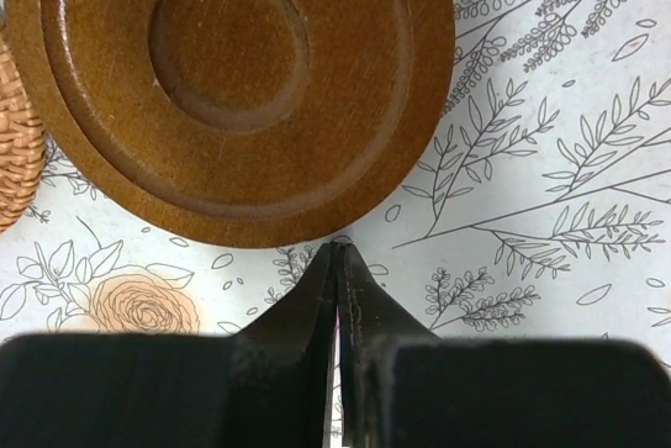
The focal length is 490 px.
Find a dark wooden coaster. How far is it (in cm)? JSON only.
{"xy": [233, 57], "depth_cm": 12.3}
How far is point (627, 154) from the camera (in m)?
0.13
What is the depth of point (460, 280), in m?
0.15
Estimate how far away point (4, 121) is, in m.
0.13
